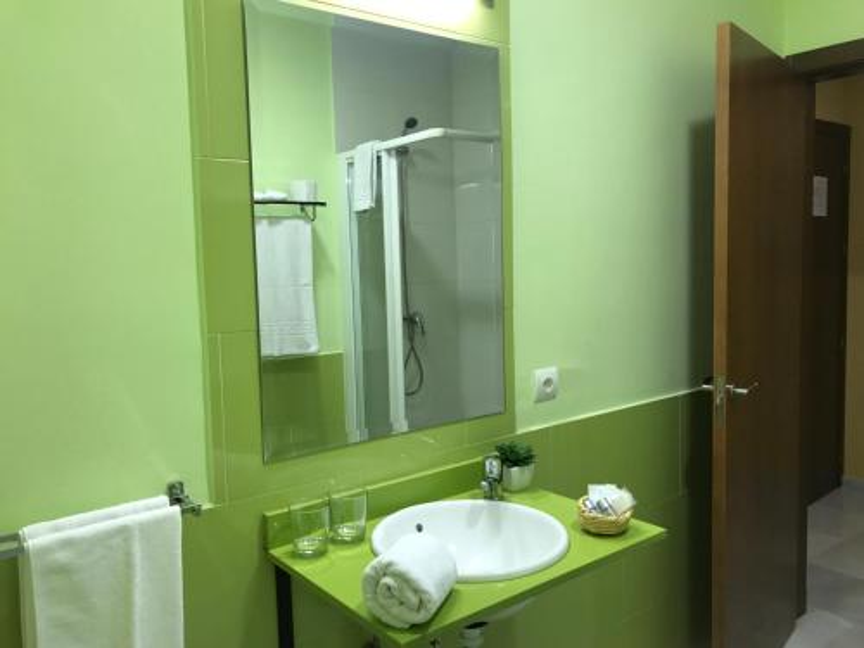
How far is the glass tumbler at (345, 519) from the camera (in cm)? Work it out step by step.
Opposite edges: (348, 491), (348, 543)
Physical size ≈ 10.2 cm
Apparent size = 543 - 491 = 52 px
Focal length ≈ 710 px
Distance from the camera = focal length · physical size / apparent size = 710 · 10.2 / 52 = 139.3 cm
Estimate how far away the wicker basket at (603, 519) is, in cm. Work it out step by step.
Opposite edges: (578, 505), (632, 519)
Physical size ≈ 10.7 cm
Apparent size = √((632 - 578)² + (519 - 505)²) = 56 px
Distance from the camera = focal length · physical size / apparent size = 710 · 10.7 / 56 = 135.7 cm
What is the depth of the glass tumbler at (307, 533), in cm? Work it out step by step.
Opposite edges: (309, 503), (309, 558)
Physical size ≈ 10.3 cm
Apparent size = 558 - 503 = 55 px
Distance from the camera = focal length · physical size / apparent size = 710 · 10.3 / 55 = 133.0 cm
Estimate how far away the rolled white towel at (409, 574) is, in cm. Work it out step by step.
Opposite edges: (409, 534), (409, 628)
Physical size ≈ 14.1 cm
Apparent size = 628 - 534 = 94 px
Distance from the camera = focal length · physical size / apparent size = 710 · 14.1 / 94 = 106.5 cm
